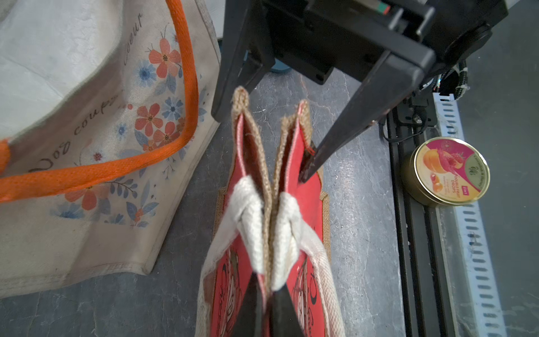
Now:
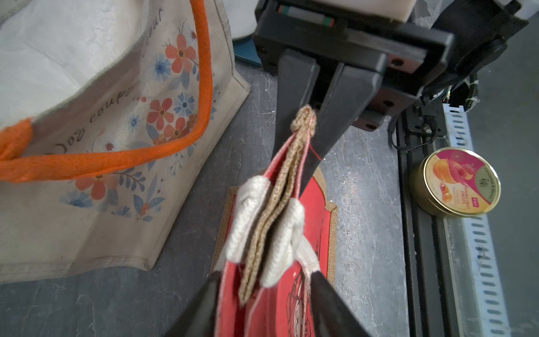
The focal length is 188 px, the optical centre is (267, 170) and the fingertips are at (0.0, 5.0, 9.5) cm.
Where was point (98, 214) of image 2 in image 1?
[91, 224]
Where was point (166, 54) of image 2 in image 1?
[149, 59]
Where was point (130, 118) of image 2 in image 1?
[118, 127]
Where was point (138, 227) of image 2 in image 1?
[133, 233]
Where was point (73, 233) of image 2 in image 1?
[66, 245]
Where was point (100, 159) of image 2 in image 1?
[84, 172]
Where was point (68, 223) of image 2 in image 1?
[60, 235]
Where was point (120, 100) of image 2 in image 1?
[104, 110]
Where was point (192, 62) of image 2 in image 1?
[177, 65]
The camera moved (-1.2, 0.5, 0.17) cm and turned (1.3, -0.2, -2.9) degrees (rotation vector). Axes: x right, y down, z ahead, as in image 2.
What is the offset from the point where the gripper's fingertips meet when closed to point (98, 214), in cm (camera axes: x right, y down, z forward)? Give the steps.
In image 1: (91, 224)
Lens distortion: small
With the camera's turn undone = (91, 224) rotated by (-1.3, 0.2, 2.9) degrees = (89, 219)
Parallax in x = 89 − 98 = -9 px, too small to triangulate
Estimated depth ≈ 19.4 cm
Right of the camera ≈ -17.4 cm
Down from the camera ≈ 4.3 cm
Offset = (right, down, depth) − fingertips = (-17.4, 4.3, 19.4) − (0.0, 5.0, 9.5) = (-17.4, -0.7, 9.9) cm
Is that point where the fingertips would close? no
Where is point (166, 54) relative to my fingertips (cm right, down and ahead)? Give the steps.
In image 1: (149, 59)
Lens distortion: small
With the camera's turn undone = (149, 59) rotated by (-1.3, 0.2, 2.9) degrees = (157, 59)
Parallax in x = 157 − 166 = -9 px, too small to triangulate
Estimated depth ≈ 22.8 cm
Right of the camera ≈ -12.3 cm
Down from the camera ≈ -13.2 cm
Offset = (right, down, depth) − fingertips = (-12.3, -13.2, 22.8) − (0.0, 5.0, 9.5) = (-12.3, -18.2, 13.3) cm
Is that point where the fingertips would close? no
